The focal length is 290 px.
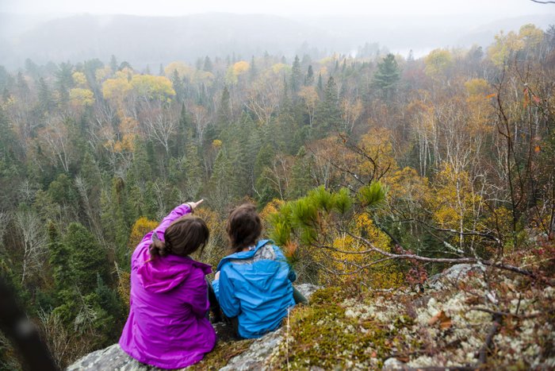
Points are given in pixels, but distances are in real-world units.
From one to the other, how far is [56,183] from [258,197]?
74.2 feet

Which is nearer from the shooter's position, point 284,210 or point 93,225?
point 284,210

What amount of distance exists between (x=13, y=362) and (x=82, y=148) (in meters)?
36.5

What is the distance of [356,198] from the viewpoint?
2.22m

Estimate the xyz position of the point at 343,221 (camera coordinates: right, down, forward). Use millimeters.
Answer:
(506, 273, 2182)

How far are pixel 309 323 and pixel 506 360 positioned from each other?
1096 millimetres

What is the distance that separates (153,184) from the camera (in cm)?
2989

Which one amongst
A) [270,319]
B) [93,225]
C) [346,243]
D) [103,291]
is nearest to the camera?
[270,319]

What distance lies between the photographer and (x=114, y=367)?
273cm

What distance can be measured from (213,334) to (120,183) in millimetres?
32730

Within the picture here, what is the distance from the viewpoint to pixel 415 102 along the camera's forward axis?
35.9 meters

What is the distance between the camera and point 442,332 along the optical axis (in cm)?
155

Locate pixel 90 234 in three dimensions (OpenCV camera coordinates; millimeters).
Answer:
(-16030, 4220, 24516)

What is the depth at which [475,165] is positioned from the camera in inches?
661

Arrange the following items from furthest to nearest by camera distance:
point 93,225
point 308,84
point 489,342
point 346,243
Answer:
point 308,84
point 93,225
point 346,243
point 489,342

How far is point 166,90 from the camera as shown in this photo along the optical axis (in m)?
63.9

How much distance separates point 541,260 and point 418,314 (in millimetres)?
745

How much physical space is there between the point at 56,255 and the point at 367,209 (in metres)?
24.1

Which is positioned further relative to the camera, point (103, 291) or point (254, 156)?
point (254, 156)

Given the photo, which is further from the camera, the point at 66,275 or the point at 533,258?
the point at 66,275

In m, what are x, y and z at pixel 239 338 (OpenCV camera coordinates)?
(-0.36, 1.46, 2.72)

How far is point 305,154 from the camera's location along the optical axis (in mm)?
28203

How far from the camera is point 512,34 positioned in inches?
1977
